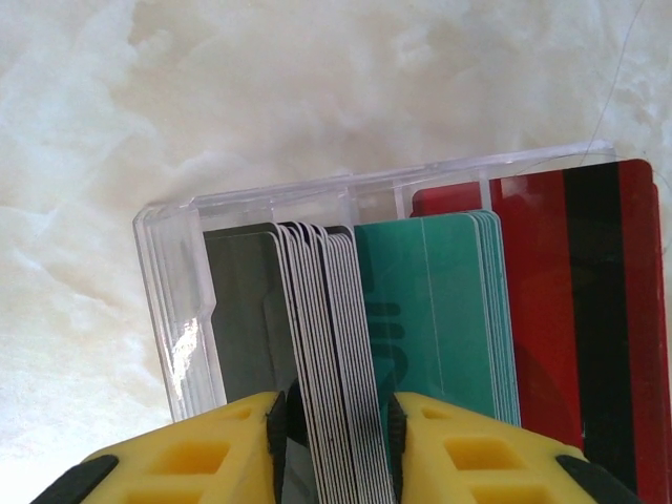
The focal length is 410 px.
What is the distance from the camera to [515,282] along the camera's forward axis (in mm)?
99

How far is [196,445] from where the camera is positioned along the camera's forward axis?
0.227 feet

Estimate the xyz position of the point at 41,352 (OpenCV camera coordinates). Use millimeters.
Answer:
(-87, 28, 121)

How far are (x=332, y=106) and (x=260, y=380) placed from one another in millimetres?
95

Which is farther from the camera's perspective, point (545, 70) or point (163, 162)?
point (545, 70)

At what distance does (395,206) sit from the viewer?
15.1 cm

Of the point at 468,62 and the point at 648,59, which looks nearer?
the point at 468,62

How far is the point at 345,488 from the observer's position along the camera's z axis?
0.09 m

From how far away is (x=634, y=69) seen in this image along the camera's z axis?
0.18m

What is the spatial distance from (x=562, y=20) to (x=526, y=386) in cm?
15.5

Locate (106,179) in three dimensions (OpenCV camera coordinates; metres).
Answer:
(-0.069, -0.023, 0.124)

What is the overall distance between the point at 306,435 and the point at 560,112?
16.5 cm

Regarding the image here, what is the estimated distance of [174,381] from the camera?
13.3 centimetres

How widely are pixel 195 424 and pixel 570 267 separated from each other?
3.45 inches

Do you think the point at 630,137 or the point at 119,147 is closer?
the point at 119,147

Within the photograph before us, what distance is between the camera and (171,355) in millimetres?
132

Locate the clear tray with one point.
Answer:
(177, 315)

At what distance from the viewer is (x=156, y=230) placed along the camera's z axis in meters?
0.13
